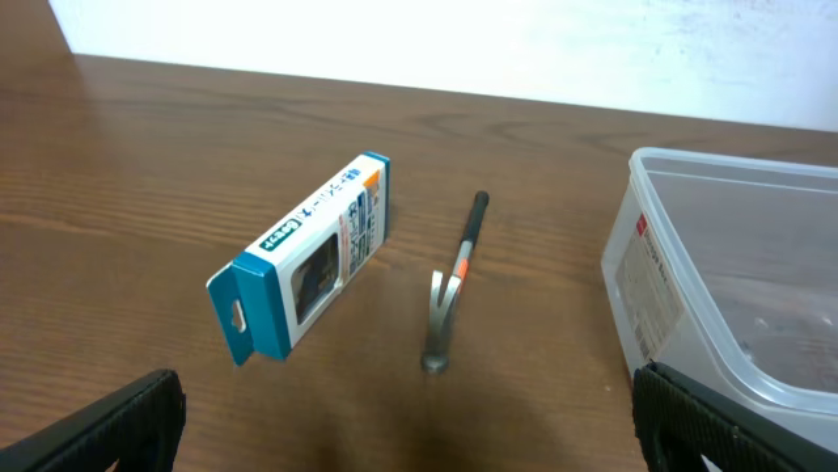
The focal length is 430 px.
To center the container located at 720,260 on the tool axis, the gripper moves 0.24 meters to the right and 0.09 meters down.
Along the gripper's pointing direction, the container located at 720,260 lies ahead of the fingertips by 0.22 meters.
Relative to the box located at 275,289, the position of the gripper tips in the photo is lower.
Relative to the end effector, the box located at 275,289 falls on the left.
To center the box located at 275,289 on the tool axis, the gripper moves 0.08 meters to the left and 0.05 meters down.
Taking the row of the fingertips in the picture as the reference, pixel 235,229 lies above it.
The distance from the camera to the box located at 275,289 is 0.23 meters.
